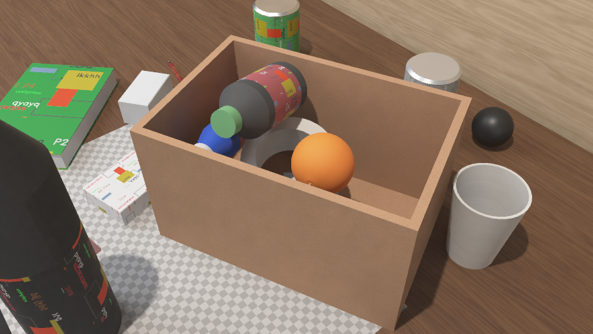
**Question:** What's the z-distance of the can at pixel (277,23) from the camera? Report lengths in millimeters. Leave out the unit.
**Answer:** 836

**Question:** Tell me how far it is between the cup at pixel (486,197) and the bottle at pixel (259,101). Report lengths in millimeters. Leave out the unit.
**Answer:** 286

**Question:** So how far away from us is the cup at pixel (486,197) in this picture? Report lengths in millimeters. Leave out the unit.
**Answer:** 622

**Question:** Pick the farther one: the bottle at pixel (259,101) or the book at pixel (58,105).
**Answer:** book

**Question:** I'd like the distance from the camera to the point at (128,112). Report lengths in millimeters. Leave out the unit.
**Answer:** 795

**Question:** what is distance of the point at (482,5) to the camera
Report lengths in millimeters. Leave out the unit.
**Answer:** 818

